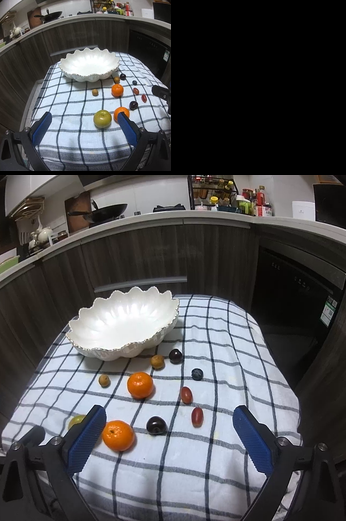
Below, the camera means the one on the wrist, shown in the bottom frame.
* **depth to the dark plum near [156, 425]:** 20.8 cm.
* **the blueberry near [197, 374] range from camera:** 28.2 cm.
* **the small brown fruit near [104, 380] distance to camera:** 28.4 cm.
